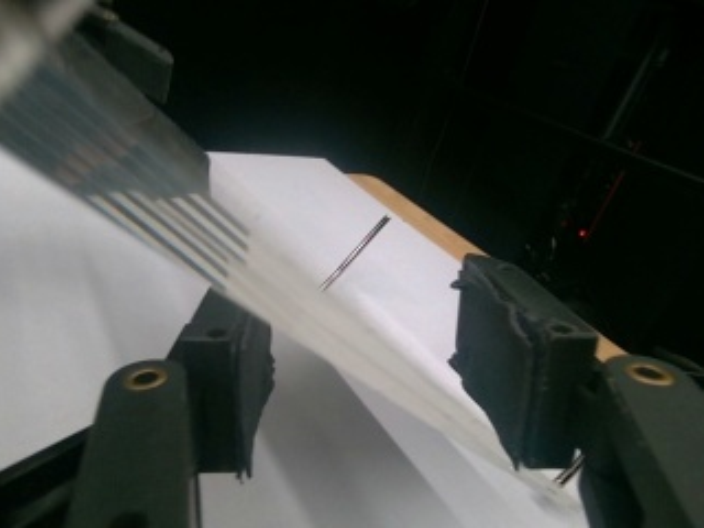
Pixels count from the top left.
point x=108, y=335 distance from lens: 27.8 cm.
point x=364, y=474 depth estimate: 24.8 cm.
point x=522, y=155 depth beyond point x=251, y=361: 151.3 cm.
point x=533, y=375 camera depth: 7.6 cm.
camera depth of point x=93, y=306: 29.4 cm.
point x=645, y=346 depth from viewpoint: 168.4 cm.
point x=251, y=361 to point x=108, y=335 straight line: 24.0 cm.
